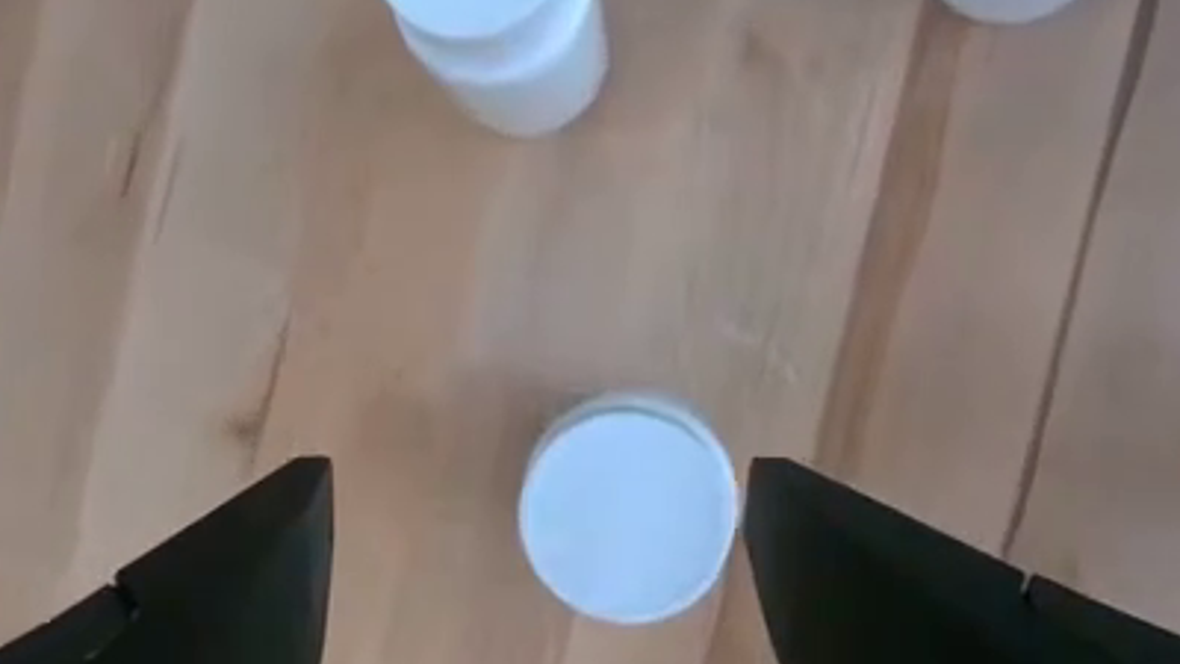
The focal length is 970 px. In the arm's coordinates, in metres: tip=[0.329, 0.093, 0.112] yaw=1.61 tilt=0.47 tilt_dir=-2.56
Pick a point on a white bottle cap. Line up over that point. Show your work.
White bottle cap: at (629, 494)
Spot straight below the gripper: (612, 470)
Error right in the picture ≈ 0.003 m
Error up in the picture ≈ -0.004 m
Picture right, in the arm's axes = (cos(yaw), sin(yaw)) = (cos(1.61), sin(1.61)) = (-0.039, 0.999)
Picture up, in the arm's axes = (-sin(yaw), cos(yaw)) = (-0.999, -0.039)
Move = error right * picture right + error up * picture up = 0.003 * (-0.039, 0.999) + (-0.004) * (-0.999, -0.039) = (0.004, 0.003) m
Target = tip + move = (0.329, 0.093) + (0.004, 0.003) = (0.333, 0.096) m
Distance to move = sqrt(0.004^2 + 0.003^2) = 0.005 m
Lined up before moving (within 0.02 m)? 0.005 < 0.02, so yes
